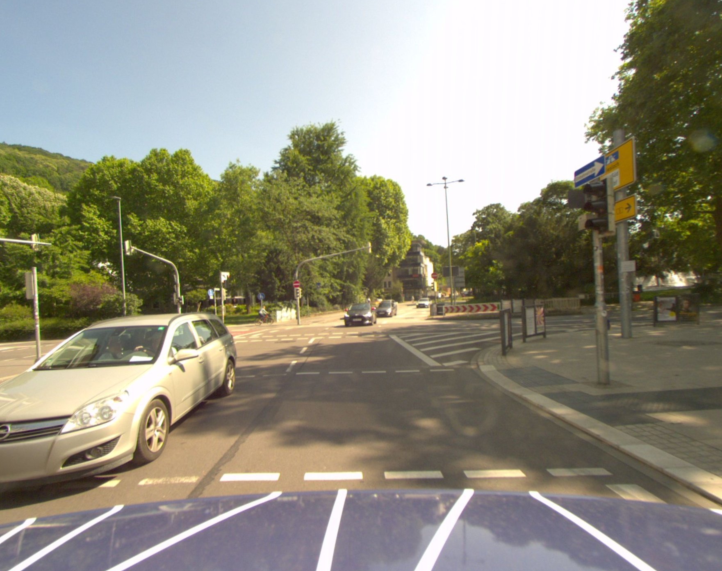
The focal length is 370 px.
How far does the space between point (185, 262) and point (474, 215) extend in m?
57.9

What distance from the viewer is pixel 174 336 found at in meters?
4.72

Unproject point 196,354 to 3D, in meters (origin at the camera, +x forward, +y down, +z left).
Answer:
(5.17, 0.98, 2.36)

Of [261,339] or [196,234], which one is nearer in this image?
[261,339]

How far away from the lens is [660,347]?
32.5 feet

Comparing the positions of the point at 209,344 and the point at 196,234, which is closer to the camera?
the point at 209,344

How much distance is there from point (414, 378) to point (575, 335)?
954 centimetres

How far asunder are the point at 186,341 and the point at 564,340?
12006mm

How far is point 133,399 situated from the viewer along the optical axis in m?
3.52

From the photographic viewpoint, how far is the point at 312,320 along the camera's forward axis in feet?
114

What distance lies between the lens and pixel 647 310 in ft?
81.8

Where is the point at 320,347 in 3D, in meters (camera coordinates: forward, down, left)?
(13.25, 2.26, 1.50)

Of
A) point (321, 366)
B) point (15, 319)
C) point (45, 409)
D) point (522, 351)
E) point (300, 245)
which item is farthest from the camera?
point (300, 245)

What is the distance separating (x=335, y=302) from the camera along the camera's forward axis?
167 feet

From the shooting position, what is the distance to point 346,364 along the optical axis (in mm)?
10089

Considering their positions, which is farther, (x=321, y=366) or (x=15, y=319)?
(x=15, y=319)

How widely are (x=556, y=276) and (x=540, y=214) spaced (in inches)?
233

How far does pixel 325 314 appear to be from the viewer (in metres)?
45.2

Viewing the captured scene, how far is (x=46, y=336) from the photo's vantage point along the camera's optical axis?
89.0 feet

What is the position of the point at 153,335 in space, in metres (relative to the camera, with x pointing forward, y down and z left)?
(4.64, 0.64, 2.67)

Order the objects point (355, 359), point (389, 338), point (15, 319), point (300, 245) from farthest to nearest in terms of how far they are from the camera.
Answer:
point (300, 245) > point (15, 319) > point (389, 338) > point (355, 359)

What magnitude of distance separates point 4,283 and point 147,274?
44.5m

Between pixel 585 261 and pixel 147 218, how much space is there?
2666 inches
